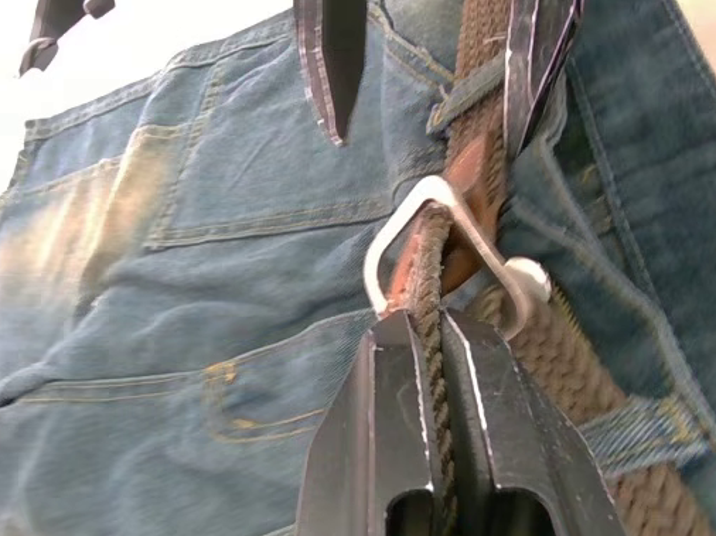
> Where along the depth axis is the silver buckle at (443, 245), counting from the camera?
0.103m.
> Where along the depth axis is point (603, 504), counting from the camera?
0.057m.
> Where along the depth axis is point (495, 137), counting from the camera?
0.147m.
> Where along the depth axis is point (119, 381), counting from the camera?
0.257m.
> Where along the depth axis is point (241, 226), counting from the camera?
0.280m.
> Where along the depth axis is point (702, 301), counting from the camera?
0.153m.
